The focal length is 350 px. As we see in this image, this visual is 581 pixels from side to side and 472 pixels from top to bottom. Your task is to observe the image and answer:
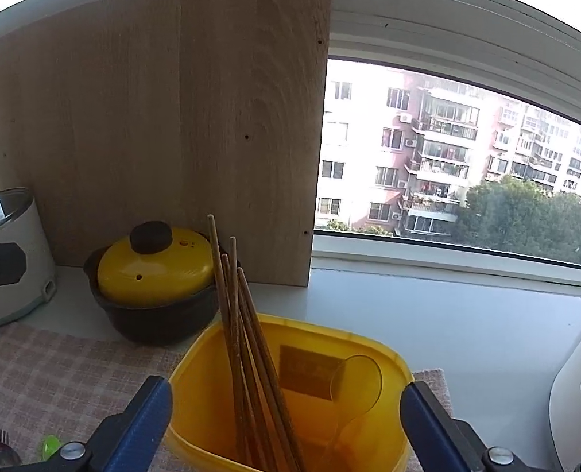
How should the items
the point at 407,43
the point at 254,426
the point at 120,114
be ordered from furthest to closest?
the point at 120,114, the point at 407,43, the point at 254,426

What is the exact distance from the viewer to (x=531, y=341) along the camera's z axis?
424 millimetres

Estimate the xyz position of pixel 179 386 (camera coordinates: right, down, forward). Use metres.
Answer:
(-0.067, 0.090, 0.193)

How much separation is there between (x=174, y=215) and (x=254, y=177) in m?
0.126

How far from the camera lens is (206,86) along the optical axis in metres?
0.393

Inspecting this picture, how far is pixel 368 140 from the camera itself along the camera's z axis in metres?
0.513

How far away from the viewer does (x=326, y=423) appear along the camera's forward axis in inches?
10.52

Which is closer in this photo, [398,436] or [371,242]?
[398,436]

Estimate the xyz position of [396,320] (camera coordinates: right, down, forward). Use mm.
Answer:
(145, 111, 455)

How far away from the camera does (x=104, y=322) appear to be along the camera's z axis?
1.356 feet

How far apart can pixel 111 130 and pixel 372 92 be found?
36.4cm

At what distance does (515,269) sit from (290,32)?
538mm

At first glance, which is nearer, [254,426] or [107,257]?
[254,426]

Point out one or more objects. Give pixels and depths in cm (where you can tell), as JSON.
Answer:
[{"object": "fork tines", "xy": [2, 438], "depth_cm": 23.8}, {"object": "chopsticks", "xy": [248, 356], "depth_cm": 23.1}, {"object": "green spoon", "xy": [51, 446]}, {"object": "yellow-lidded pot", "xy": [154, 281], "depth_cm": 35.2}, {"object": "clear spoon", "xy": [356, 386]}]

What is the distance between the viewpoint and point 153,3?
34.4cm

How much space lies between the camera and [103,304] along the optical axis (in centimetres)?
34.2

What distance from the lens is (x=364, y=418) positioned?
23.5 cm

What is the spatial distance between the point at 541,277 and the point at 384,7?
1.766 feet
